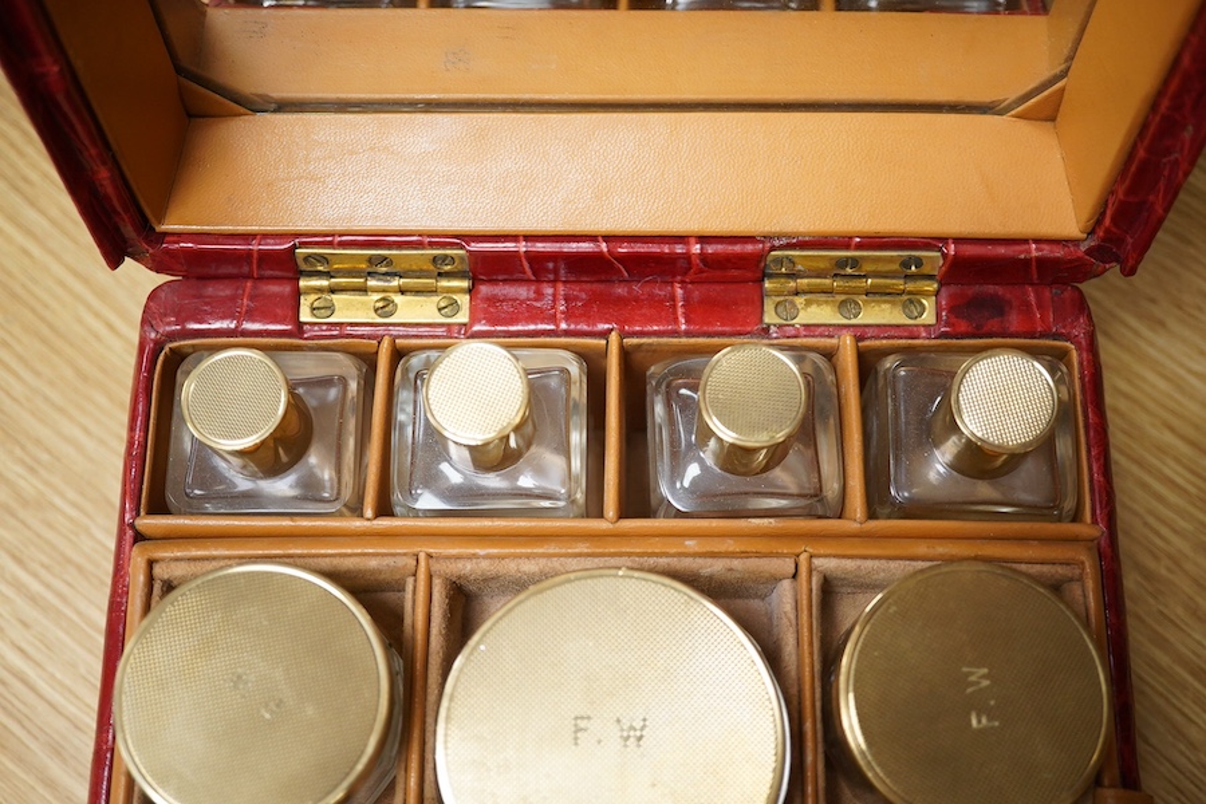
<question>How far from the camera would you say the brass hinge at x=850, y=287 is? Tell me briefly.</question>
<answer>From the viewpoint of this photo, the brass hinge at x=850, y=287 is 30.4 cm away.</answer>
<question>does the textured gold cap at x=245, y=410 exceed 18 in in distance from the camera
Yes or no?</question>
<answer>No.</answer>
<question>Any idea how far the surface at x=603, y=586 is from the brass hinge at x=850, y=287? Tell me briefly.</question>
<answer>Straight-line distance, the surface at x=603, y=586 to the brass hinge at x=850, y=287: 8.7 cm.</answer>
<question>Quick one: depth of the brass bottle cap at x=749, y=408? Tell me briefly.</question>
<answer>In this image, the depth of the brass bottle cap at x=749, y=408 is roughly 27.2 cm.</answer>
